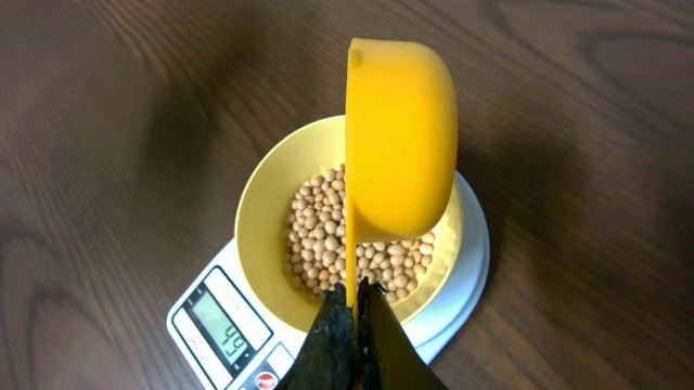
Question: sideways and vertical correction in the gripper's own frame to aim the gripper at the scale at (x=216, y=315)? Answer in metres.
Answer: Left: 0.090 metres, down: 0.109 metres

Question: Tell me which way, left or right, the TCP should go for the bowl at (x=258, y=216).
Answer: Left

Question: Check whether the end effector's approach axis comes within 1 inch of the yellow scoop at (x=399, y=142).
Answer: Nope

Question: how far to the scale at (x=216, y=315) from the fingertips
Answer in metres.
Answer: 0.182 metres

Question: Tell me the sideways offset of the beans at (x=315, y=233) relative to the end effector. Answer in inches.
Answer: Left: 0.7 inches

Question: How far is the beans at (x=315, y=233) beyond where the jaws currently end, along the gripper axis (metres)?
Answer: 0.110 metres

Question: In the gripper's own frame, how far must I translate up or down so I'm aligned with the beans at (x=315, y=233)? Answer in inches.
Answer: Down: 1.5 inches

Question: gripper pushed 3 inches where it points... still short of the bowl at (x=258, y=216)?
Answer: Yep

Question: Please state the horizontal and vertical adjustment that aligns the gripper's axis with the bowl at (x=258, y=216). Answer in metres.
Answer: Left: 0.050 metres, down: 0.025 metres

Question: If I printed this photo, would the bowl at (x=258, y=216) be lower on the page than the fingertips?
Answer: Nope

